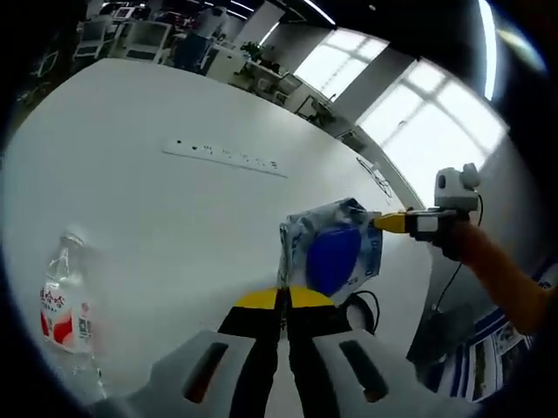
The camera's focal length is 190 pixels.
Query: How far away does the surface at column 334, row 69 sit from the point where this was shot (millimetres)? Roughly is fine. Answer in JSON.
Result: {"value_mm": 2803}
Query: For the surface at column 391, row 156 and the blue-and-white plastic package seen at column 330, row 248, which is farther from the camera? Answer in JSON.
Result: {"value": "surface at column 391, row 156"}
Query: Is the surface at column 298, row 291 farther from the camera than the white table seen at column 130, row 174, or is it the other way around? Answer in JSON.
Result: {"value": "white table seen at column 130, row 174"}
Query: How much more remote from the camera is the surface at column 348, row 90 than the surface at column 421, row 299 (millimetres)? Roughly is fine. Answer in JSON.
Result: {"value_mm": 2026}
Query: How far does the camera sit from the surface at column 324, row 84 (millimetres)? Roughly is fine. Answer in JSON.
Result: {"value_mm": 2990}
